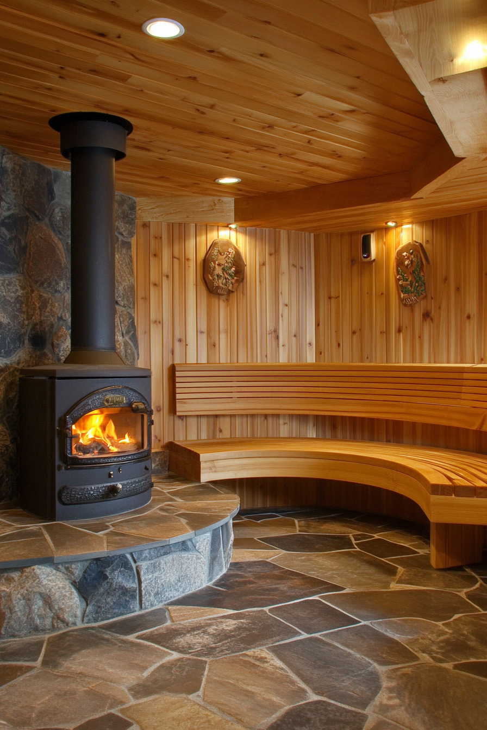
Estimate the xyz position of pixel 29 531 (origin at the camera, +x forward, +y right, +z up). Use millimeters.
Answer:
(3133, -1122, -874)

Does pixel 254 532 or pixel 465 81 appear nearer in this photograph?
pixel 465 81

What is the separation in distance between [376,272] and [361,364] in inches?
33.5

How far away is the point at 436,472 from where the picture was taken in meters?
3.67

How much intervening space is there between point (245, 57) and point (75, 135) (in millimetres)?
1223

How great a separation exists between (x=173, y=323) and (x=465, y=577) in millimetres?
2915

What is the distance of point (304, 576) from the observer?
3.47 m

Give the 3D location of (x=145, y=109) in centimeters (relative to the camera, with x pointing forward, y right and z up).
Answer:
(328, -54, 141)

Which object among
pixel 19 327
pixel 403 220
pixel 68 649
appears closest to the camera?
pixel 68 649

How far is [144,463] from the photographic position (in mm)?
3734

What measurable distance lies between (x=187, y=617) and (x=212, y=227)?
10.9ft

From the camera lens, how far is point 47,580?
2.75 metres

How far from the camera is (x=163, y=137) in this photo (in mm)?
3662

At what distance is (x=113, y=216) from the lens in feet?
12.4

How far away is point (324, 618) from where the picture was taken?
2891 mm

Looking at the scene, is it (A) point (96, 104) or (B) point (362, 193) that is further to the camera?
(B) point (362, 193)

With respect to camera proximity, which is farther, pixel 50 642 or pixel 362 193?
pixel 362 193

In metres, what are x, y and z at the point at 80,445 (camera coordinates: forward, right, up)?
(3.49, -0.96, -0.47)

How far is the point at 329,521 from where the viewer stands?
4.79m

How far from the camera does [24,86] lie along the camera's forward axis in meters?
2.98

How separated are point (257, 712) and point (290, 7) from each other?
2658 millimetres

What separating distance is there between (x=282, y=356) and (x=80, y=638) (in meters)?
3.20

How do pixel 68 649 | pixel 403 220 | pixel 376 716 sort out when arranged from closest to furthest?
pixel 376 716 < pixel 68 649 < pixel 403 220
